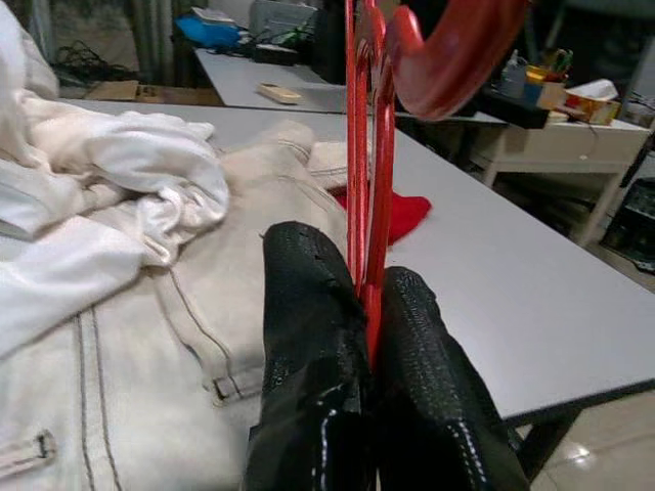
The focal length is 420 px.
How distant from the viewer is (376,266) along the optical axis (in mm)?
79

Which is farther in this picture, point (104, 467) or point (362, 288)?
point (104, 467)

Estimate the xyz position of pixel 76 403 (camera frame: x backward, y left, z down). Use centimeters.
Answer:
(-16.2, 9.8, 6.3)

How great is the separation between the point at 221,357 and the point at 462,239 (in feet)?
1.045

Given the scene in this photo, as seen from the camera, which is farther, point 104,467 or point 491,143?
point 491,143

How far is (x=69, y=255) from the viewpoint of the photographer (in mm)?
196

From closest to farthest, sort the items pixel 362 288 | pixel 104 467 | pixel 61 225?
pixel 362 288, pixel 104 467, pixel 61 225

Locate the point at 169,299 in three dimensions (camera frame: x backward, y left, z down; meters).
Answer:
(-0.218, 0.083, 0.030)

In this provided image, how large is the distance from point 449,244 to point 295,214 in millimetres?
203

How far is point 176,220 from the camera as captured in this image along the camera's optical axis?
242 mm

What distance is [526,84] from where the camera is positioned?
114.2cm

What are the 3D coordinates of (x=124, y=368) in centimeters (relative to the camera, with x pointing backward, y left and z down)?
(-17.9, 8.7, 5.5)

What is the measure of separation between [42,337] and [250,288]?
9.6cm

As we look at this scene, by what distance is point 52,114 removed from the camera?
0.287 m

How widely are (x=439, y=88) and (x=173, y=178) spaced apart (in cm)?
23.3

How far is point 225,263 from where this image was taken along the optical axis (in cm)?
24.4

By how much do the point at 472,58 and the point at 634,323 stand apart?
39.4 centimetres

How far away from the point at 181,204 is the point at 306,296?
7.87 inches

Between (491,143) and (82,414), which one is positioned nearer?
(82,414)

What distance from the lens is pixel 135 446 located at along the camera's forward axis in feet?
0.500

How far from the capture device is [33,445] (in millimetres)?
149

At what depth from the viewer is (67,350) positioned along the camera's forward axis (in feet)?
0.596

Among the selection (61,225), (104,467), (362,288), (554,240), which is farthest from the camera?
(554,240)
